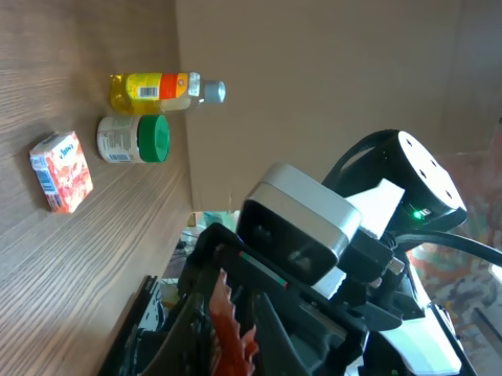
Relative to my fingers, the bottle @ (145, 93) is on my left.
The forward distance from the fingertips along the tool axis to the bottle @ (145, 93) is 16.6 in.
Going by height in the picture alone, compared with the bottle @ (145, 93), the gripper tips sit lower.
